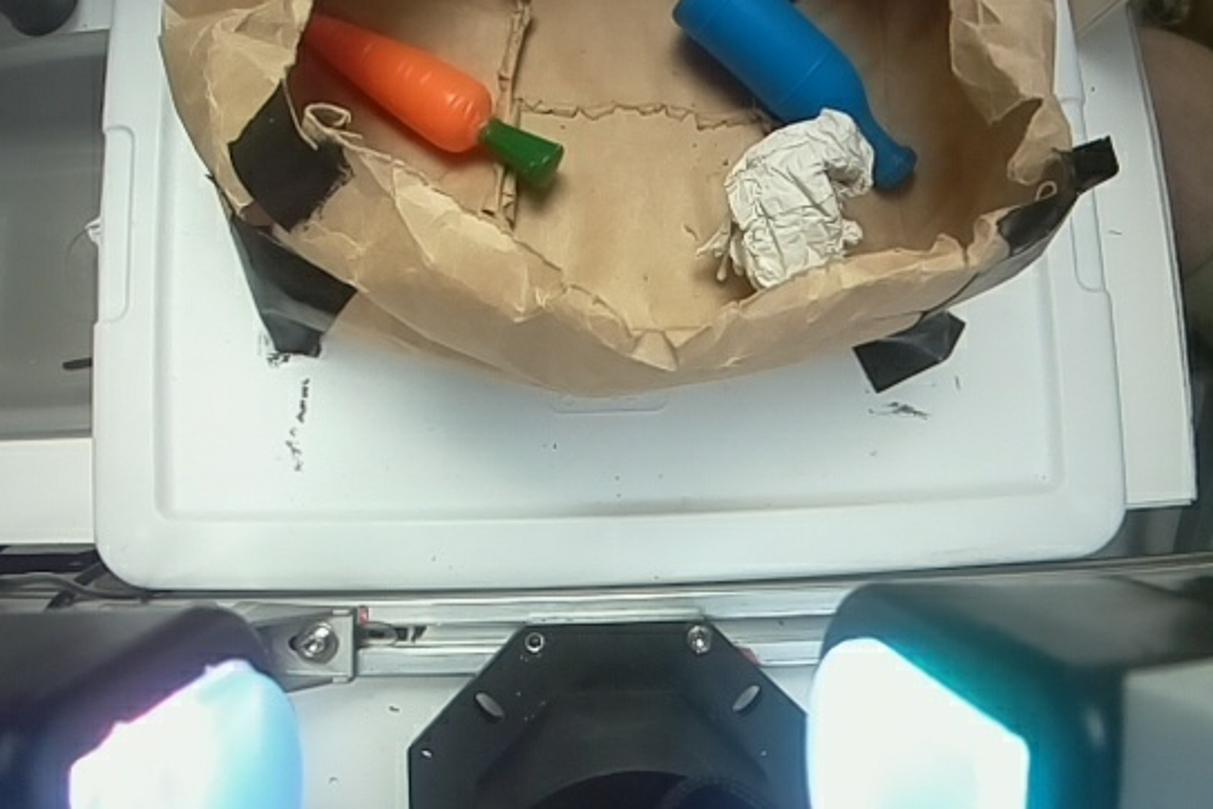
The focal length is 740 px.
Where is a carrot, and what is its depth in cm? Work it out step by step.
Location: (414, 83)
Edge pixels: (410, 125), (452, 67)
Span in the image = √((452 − 410)² + (125 − 67)²) = 72 px
Actual span ≈ 2.7 cm
Distance from the camera = focal length × actual span ÷ span in the image = 740 × 2.7 ÷ 72 = 27.8 cm
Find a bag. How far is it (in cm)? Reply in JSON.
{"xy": [512, 305], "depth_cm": 16.9}
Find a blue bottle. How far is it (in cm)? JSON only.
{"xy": [789, 59], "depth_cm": 26.4}
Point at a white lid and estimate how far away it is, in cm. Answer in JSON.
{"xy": [577, 465], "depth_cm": 28.9}
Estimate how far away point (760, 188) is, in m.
0.246
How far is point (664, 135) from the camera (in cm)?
29.8
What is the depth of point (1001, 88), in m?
0.196
